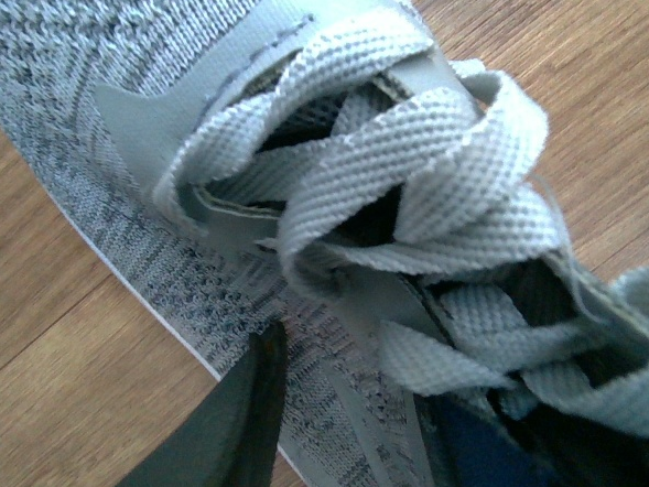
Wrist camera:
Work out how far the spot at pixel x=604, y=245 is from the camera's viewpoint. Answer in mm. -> 132 mm.
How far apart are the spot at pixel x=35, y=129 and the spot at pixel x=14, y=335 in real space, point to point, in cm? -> 7.8 cm.
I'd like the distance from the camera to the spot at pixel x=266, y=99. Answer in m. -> 0.061 m.
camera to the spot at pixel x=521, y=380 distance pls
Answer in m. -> 0.062 m.
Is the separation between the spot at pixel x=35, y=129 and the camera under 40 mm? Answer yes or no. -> No.
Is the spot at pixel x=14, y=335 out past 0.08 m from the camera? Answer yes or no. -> Yes.
